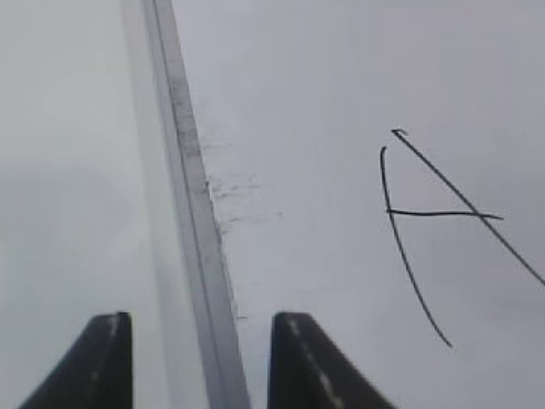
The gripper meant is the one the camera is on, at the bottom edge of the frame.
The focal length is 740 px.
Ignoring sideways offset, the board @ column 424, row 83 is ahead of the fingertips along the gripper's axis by 316 mm.
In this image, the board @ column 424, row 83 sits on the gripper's right.
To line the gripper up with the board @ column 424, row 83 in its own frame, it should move 131 mm right and 30 mm down.
